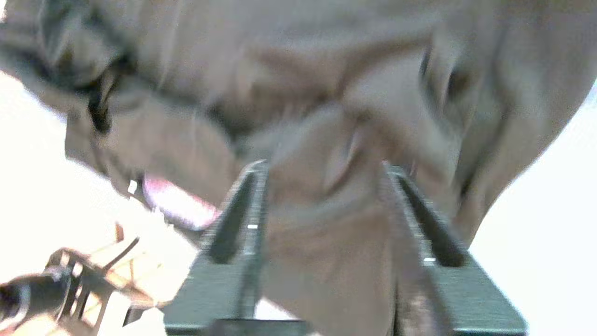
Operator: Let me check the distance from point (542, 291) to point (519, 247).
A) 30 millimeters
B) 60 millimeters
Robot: A)
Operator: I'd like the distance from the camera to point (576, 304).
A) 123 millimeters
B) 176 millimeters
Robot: B)
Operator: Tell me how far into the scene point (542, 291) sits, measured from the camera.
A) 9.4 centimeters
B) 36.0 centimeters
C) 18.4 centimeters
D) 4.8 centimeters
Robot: C)
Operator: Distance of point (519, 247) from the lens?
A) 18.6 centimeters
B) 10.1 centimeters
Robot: A)
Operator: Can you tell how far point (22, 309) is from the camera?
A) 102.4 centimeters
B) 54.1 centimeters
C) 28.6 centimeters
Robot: B)
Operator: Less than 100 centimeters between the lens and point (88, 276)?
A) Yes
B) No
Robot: A)
